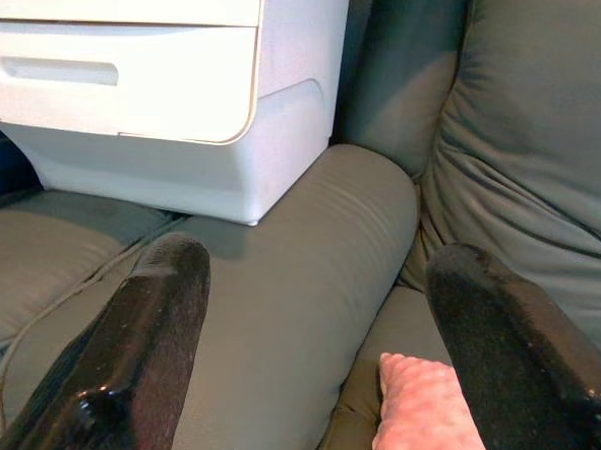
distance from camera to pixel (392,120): 27.2 in
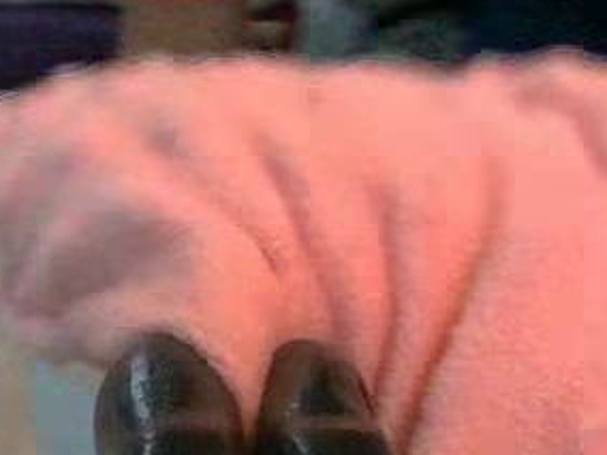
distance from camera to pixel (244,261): 4.1 in
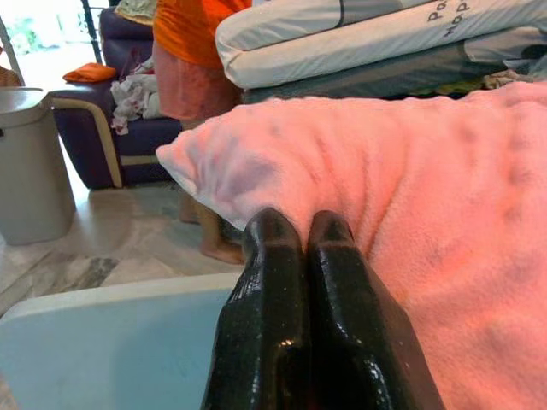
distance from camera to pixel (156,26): 37.7 in
